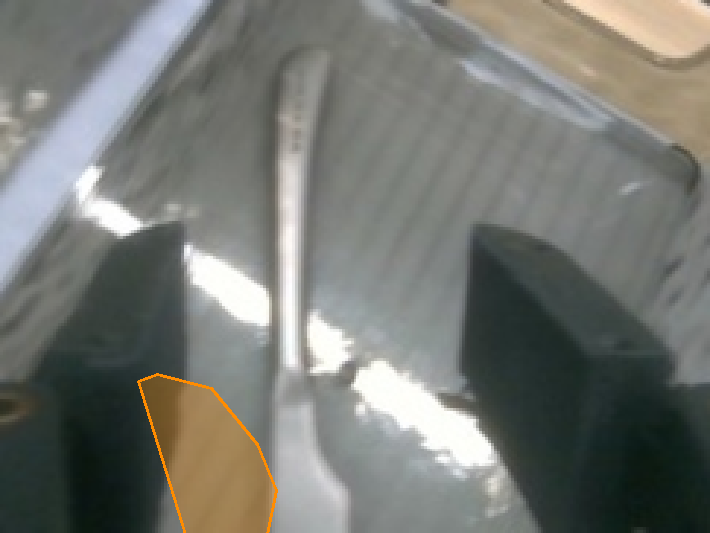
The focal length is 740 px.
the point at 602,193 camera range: 259 mm
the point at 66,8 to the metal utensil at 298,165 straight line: 83 mm
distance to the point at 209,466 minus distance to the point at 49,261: 62 mm
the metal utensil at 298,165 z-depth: 232 mm
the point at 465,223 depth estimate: 246 mm
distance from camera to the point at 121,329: 75 mm
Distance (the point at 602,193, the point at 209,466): 156 mm
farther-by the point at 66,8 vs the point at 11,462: 126 mm
